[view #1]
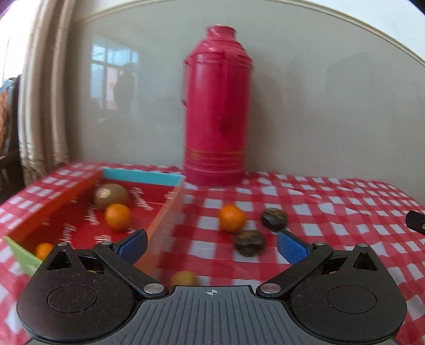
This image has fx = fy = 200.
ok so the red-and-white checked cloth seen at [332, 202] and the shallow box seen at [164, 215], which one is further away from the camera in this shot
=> It would be the red-and-white checked cloth.
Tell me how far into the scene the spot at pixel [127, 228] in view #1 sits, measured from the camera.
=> Roughly 270mm from the viewpoint.
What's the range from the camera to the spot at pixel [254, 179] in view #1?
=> Estimated at 484mm.
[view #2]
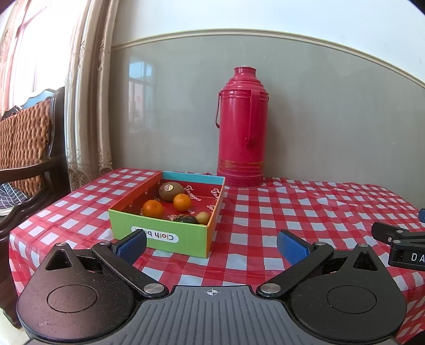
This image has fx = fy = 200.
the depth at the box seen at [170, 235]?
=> I'd say 280mm.
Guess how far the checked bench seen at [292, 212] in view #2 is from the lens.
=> About 443mm.
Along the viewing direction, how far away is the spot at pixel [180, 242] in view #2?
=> Looks like 283mm.
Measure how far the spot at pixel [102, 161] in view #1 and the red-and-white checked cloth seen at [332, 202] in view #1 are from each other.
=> My estimate is 697mm.
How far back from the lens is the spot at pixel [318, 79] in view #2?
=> The camera is 589mm from the spot at pixel [318, 79] in view #2.
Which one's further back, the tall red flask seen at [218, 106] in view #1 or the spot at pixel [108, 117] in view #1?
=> The spot at pixel [108, 117] in view #1.
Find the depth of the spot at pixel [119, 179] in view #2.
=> Maybe 620mm.
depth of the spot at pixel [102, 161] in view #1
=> Around 613mm.
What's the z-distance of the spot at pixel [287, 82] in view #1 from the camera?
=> Somewhere near 475mm.
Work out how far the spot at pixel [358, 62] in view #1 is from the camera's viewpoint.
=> It's 410mm away.
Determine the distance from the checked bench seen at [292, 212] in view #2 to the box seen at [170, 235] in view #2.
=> Around 300mm, point to point.
